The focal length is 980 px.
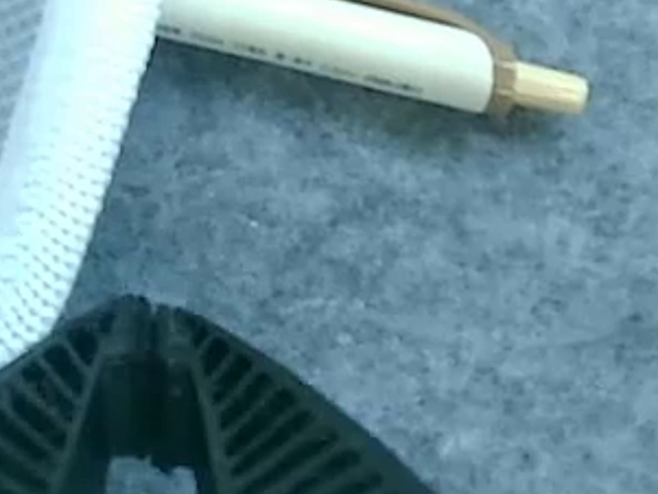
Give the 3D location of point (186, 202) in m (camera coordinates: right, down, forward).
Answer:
(-0.020, -0.006, 0.136)

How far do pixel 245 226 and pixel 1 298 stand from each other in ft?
0.119

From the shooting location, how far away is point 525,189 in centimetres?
14.1

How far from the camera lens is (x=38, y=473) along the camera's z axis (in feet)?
0.316

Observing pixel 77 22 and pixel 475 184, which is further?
pixel 475 184

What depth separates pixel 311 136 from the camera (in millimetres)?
138

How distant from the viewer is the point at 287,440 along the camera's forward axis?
0.104 meters

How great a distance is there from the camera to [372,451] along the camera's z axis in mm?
102

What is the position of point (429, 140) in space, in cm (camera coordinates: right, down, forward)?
(1.4, -1.5, 14.0)

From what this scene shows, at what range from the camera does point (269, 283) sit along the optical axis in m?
0.137

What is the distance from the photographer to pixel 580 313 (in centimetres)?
14.1

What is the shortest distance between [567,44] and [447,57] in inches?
0.83

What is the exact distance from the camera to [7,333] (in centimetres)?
11.5

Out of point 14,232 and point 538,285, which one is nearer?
point 14,232

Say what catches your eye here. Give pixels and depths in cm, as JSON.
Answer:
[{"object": "brown-trimmed pen", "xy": [346, 36], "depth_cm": 13.2}]

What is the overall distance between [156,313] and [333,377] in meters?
0.027
